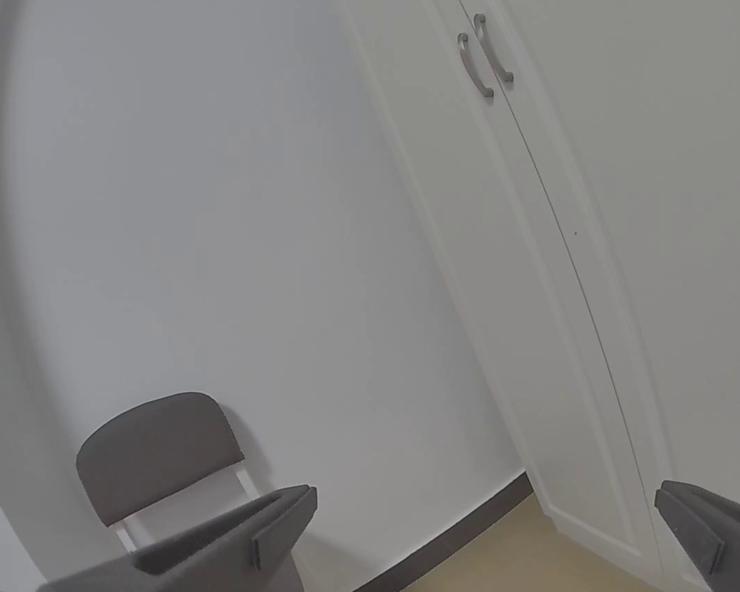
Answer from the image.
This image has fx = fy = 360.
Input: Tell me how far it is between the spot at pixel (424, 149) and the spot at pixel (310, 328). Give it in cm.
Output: approximately 51.4 cm
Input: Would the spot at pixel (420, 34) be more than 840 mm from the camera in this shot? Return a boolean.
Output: false
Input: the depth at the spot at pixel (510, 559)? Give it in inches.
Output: approximately 31.2 in
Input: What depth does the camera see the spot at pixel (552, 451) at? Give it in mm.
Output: approximately 633 mm
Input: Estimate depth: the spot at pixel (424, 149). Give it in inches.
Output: approximately 26.0 in
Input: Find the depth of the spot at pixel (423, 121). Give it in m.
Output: approximately 0.624 m
